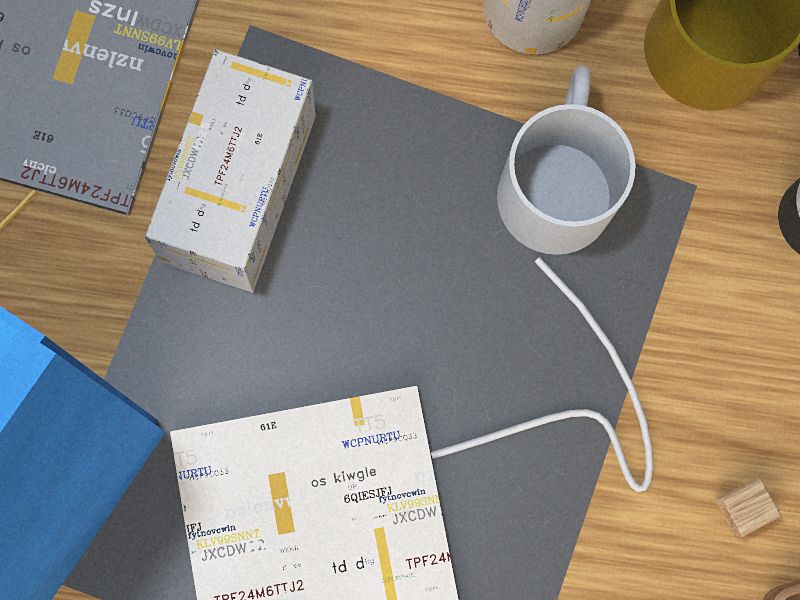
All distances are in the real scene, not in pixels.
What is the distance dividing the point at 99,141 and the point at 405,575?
13.39 inches

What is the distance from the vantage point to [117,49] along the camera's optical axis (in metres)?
0.934

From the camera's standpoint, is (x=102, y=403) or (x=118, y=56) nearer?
(x=102, y=403)

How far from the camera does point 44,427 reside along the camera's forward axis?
0.623 metres

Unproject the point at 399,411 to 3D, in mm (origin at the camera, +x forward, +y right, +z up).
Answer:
(892, 0, -70)

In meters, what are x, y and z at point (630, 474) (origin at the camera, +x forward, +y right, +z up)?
(0.896, 0.145, -0.110)

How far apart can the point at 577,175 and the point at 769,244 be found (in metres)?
0.134

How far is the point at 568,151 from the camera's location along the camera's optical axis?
3.067 ft

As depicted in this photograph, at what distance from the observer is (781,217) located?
928 millimetres

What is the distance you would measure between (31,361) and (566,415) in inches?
16.51

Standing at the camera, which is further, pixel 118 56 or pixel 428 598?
pixel 118 56

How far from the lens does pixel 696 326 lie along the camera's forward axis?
92.0cm

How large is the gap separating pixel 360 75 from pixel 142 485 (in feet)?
0.993

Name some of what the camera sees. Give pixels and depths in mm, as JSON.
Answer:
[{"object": "block", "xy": [748, 507], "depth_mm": 881}, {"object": "box", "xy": [232, 170], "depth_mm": 855}]

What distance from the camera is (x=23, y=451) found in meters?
0.614

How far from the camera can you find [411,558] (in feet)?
2.872

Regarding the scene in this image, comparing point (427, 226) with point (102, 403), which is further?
point (427, 226)

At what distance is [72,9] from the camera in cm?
93.9
